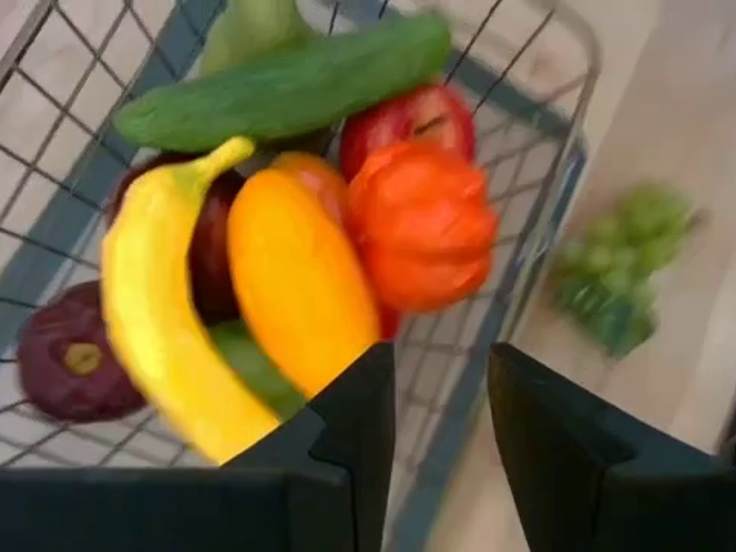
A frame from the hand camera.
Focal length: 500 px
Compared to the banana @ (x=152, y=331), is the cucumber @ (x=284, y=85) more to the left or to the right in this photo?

Right

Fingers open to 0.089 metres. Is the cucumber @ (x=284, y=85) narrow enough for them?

Yes

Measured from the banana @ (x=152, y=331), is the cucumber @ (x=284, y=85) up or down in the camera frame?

Up

